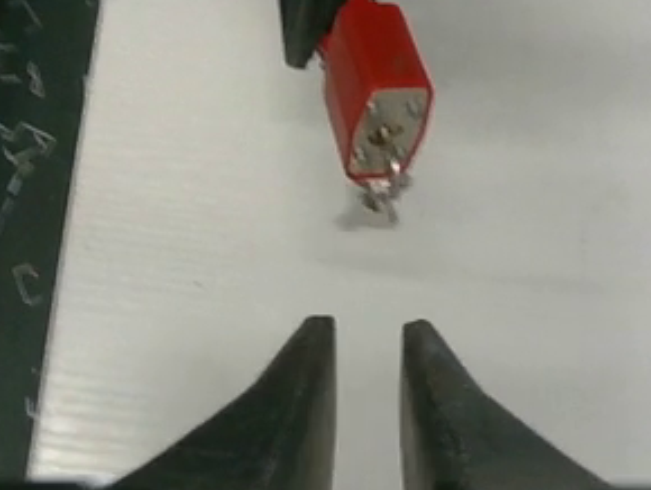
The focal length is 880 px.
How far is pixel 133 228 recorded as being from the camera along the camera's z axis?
0.309m

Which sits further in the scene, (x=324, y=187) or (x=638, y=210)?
(x=638, y=210)

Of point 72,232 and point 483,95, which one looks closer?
point 72,232

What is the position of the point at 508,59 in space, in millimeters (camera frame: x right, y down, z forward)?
(74, -75, 350)

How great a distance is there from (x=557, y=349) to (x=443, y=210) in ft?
0.222

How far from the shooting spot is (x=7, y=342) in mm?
309

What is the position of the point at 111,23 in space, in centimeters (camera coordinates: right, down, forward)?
(-7.8, -8.1, 32.3)

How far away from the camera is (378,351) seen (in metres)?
0.315

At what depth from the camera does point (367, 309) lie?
1.042 feet

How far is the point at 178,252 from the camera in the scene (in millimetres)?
310

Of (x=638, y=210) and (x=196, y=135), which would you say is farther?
(x=638, y=210)

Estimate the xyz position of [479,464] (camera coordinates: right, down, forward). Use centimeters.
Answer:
(1.5, 2.1, 8.5)

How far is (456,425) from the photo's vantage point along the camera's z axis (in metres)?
0.096

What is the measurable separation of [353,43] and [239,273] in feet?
0.407

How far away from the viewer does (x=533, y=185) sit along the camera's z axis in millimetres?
340

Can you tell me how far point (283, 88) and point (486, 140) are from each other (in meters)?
0.081

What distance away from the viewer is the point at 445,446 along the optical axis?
90 mm

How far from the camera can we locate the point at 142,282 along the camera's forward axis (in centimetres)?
30.6

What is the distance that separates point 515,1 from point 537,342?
140 millimetres

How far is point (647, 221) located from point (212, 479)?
11.84 inches

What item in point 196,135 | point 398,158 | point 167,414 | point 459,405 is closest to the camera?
point 459,405

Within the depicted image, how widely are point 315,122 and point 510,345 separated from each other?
0.361ft

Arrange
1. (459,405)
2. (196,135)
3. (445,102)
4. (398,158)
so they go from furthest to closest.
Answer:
1. (445,102)
2. (196,135)
3. (398,158)
4. (459,405)
